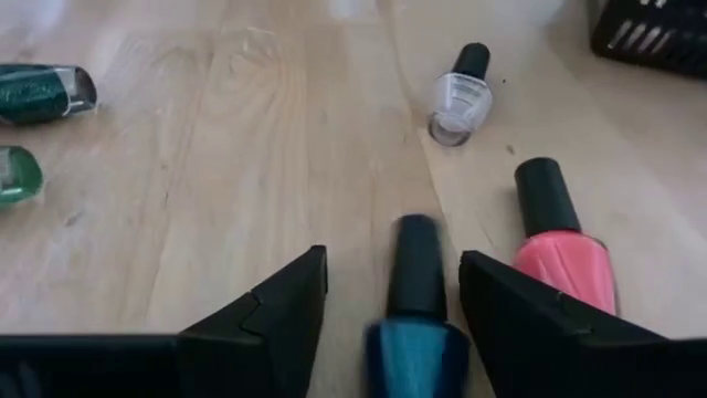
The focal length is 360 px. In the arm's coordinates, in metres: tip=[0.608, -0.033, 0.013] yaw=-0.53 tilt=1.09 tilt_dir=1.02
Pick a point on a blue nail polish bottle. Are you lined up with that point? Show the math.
Blue nail polish bottle: at (414, 348)
Where the gripper would land if it went straight down: (391, 262)
Offset right in the picture ≈ 0.004 m
Offset up in the picture ≈ -0.028 m
Picture right, in the arm's axes = (cos(yaw), sin(yaw)) = (cos(-0.53), sin(-0.53)) = (0.863, -0.506)
Picture up, in the arm's axes = (-sin(yaw), cos(yaw)) = (0.506, 0.863)
Move = offset right × picture right + offset up × picture up = 0.004 × (0.863, -0.506) + (-0.028) × (0.506, 0.863) = (-0.011, -0.026) m
New position = tip + move = (0.608, -0.033) + (-0.011, -0.026) = (0.597, -0.059) m
Length of the move = √((-0.011)² + (-0.026)²) = 0.028 m
Lined up (within 0.02 m)? 0.028 ≥ 0.02, so no
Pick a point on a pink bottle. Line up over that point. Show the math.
Pink bottle: at (563, 260)
Where the gripper would land if it went straight down: (391, 262)
Offset right in the picture ≈ 0.047 m
Offset up in the picture ≈ -0.005 m
Picture right, in the arm's axes = (cos(yaw), sin(yaw)) = (cos(-0.53), sin(-0.53)) = (0.863, -0.506)
Picture up, in the arm's axes = (-sin(yaw), cos(yaw)) = (0.506, 0.863)
Move = offset right × picture right + offset up × picture up = 0.047 × (0.863, -0.506) + (-0.005) × (0.506, 0.863) = (0.038, -0.028) m
New position = tip + move = (0.608, -0.033) + (0.038, -0.028) = (0.646, -0.061) m
Length of the move = √(0.038² + (-0.028)²) = 0.047 m
Lined up before the move (within 0.02 m)? 0.047 ≥ 0.02, so no
